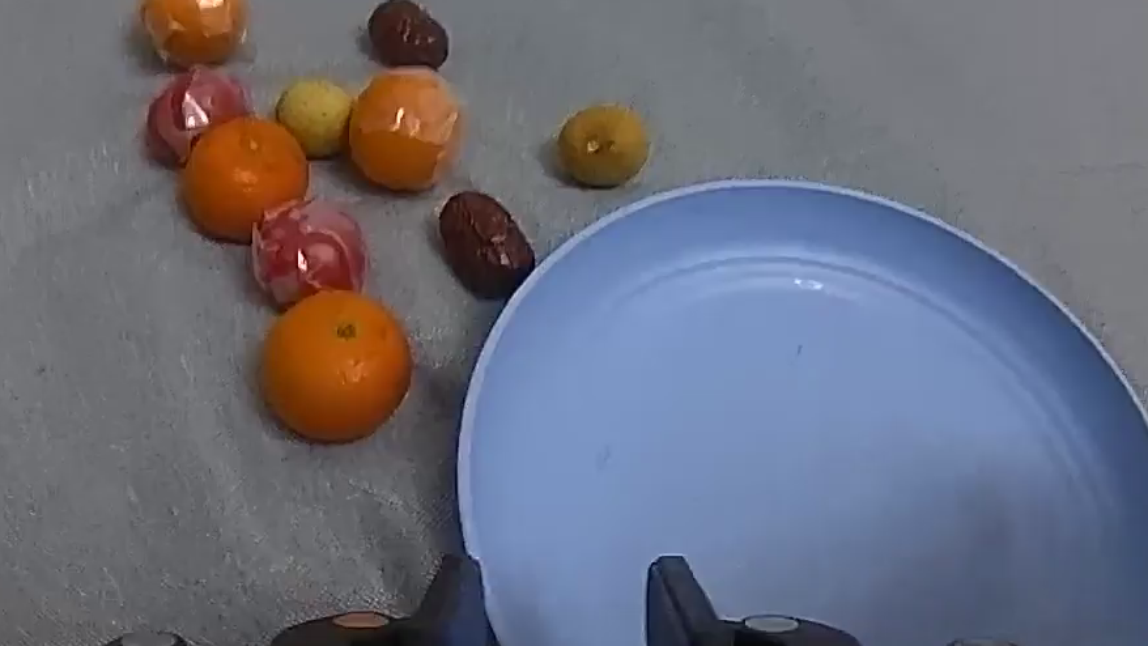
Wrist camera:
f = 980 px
<question>Which of the bare orange at (334, 362) or the yellow-green fruit at (602, 144) leaves more empty space between itself and the bottom of the image? Answer in JSON.</question>
<answer>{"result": "the yellow-green fruit"}</answer>
<question>In the camera image, which way should you move to go from the yellow-green fruit at (602, 144) toward the bare orange at (334, 362), right or left? Answer in JSON.</question>
<answer>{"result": "left"}</answer>
<question>The arm must reach the yellow-green fruit at (602, 144), starting from the bare orange at (334, 362); which direction across the image is that, left or right? Answer in JSON.</question>
<answer>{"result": "right"}</answer>
<question>Viewed upside down, would the yellow-green fruit at (602, 144) look lower in the photo than the bare orange at (334, 362)? Answer in JSON.</question>
<answer>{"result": "yes"}</answer>
